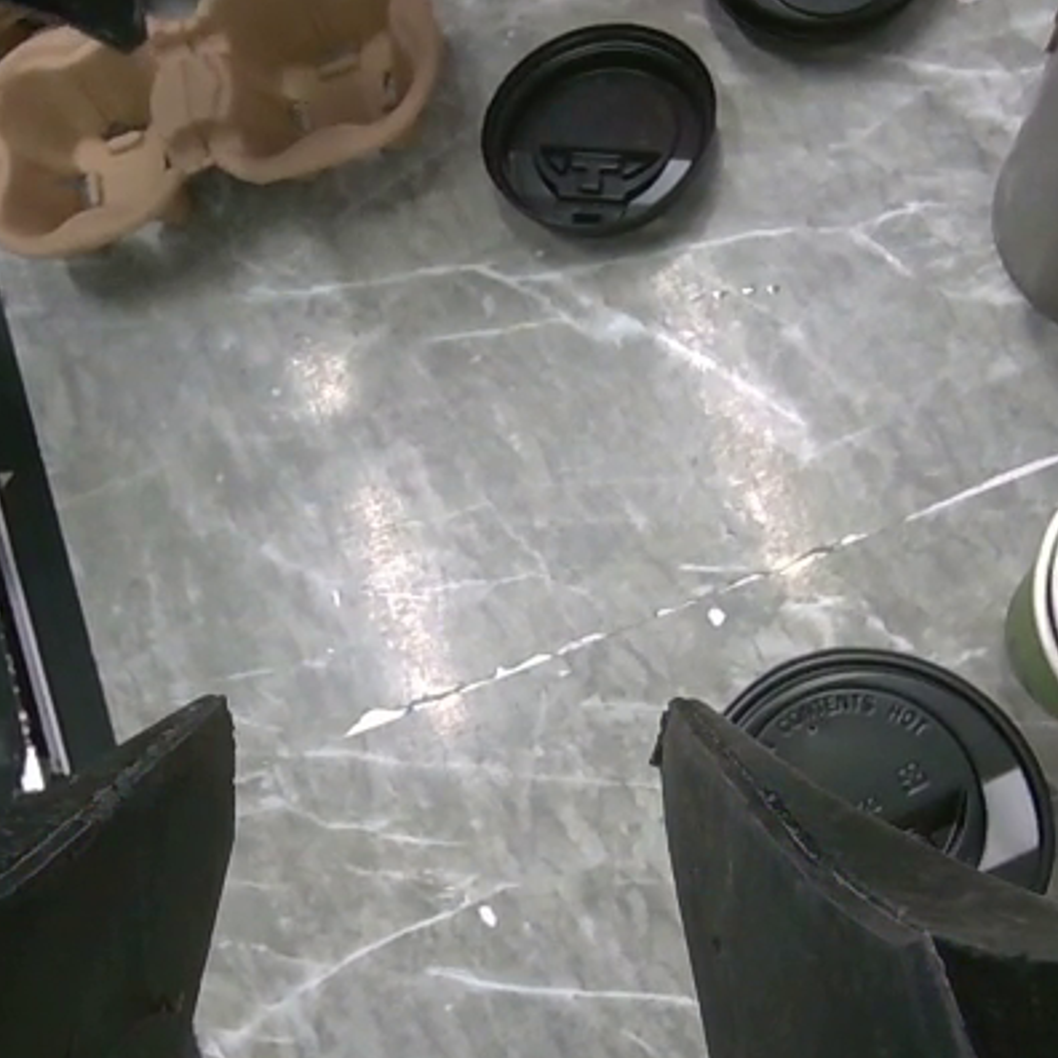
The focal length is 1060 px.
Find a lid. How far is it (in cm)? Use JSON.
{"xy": [599, 126], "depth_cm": 42.3}
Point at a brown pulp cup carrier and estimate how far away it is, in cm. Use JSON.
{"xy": [300, 68], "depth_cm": 46.6}
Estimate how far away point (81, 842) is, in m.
0.094
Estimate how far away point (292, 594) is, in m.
0.439
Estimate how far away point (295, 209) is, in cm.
46.3
